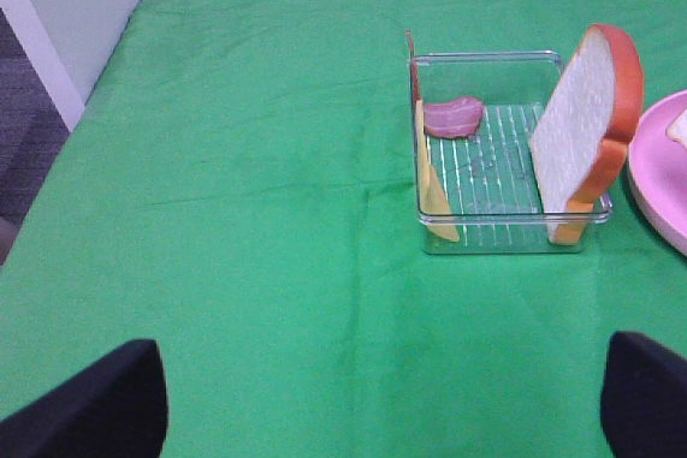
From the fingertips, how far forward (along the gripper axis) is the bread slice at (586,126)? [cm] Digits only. 29.1
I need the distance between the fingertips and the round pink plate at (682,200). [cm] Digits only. 42.4
